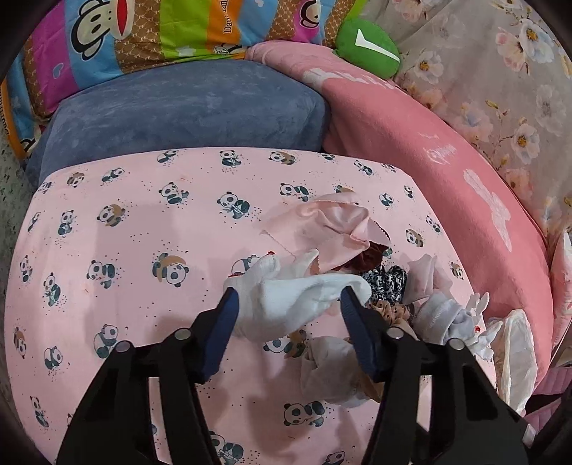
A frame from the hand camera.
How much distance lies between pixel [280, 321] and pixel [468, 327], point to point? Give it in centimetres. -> It's about 17.2 centimetres.
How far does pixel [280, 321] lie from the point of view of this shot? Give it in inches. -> 4.5 inches or so.
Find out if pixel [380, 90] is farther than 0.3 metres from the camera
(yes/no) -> Yes
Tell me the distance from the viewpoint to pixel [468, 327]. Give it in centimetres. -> Depth: 13.8 centimetres.
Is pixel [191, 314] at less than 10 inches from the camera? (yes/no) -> Yes
